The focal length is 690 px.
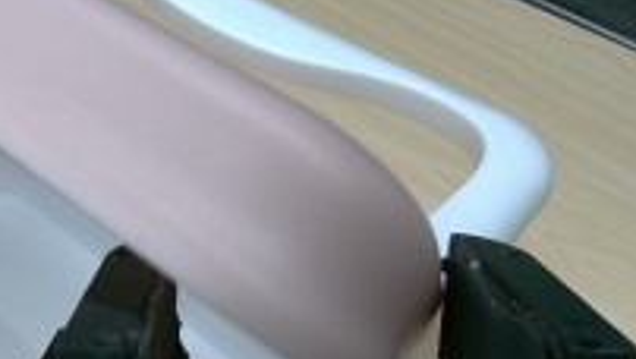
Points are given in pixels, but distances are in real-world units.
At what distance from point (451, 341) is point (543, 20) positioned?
45.9 cm

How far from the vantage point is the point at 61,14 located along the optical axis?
8.8 cm

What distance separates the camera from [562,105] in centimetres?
46.1

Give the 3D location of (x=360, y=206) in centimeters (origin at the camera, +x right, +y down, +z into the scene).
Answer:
(0.5, 0.3, 8.0)

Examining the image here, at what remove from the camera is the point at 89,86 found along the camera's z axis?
8.4 cm

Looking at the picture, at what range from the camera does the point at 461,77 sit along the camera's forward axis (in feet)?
1.565

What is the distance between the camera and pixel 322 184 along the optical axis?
78 millimetres

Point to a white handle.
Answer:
(341, 48)

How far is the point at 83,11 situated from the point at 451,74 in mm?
411

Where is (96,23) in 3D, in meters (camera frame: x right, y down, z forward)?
(-0.028, -0.020, 0.087)

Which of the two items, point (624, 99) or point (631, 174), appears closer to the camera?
point (631, 174)

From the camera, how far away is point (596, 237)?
0.400 m

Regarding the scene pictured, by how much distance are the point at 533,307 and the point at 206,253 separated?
0.038 m

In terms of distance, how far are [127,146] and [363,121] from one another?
1.232ft

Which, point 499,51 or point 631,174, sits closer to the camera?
point 631,174

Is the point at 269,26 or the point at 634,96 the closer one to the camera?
the point at 269,26

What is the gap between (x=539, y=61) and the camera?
485mm

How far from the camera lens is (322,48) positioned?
19.2 cm
